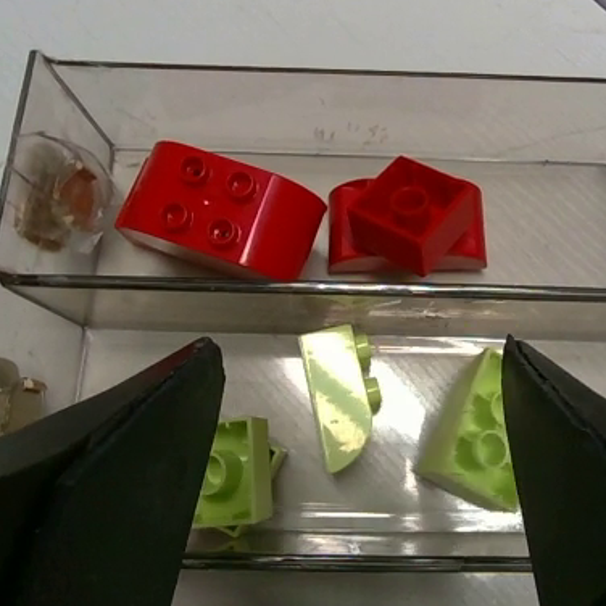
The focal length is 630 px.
1. would 7 centimetres of forward travel leave the gripper short of the sloped green lego at pixel 339,355
A. Yes B. No
B
2. Please say distance from gripper finger tip until the lime-green lego at pixel 237,476.
A. 4.2 centimetres B. 7.3 centimetres
B
3. What's the sideways correction so the jaws line up with the sloped green lego at pixel 339,355, in centimeters?
Left: 1.0 centimetres
